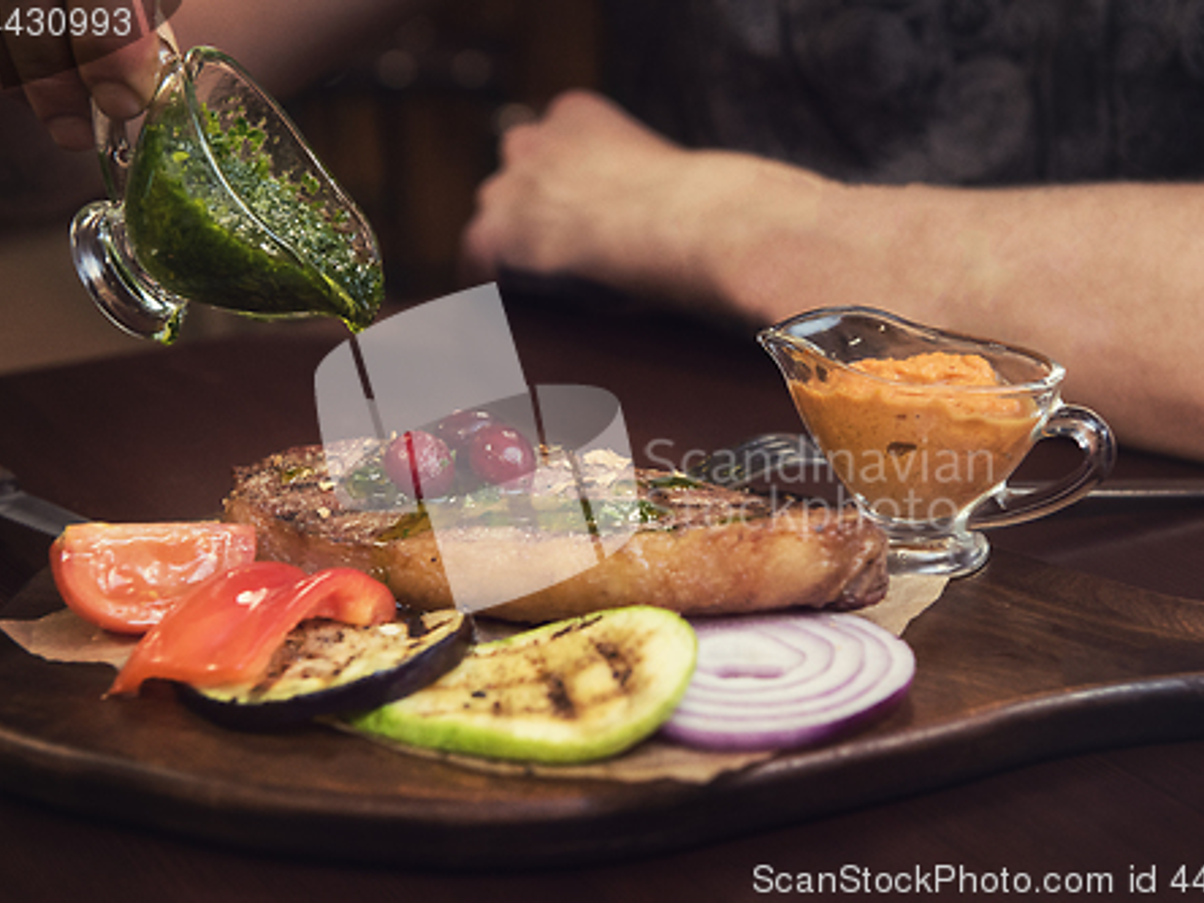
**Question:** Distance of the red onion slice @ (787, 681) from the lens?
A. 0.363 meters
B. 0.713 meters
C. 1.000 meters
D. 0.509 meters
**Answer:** A. 0.363 meters

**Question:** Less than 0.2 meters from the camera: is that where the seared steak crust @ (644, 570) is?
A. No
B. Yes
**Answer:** A. No

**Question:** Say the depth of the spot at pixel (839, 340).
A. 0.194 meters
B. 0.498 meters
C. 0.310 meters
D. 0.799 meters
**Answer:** B. 0.498 meters

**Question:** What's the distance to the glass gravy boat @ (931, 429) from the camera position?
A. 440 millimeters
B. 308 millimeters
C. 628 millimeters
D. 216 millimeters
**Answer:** A. 440 millimeters

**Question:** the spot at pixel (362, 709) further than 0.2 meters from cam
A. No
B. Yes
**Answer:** B. Yes

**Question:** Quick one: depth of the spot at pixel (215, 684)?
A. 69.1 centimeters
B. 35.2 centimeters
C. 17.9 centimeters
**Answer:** B. 35.2 centimeters

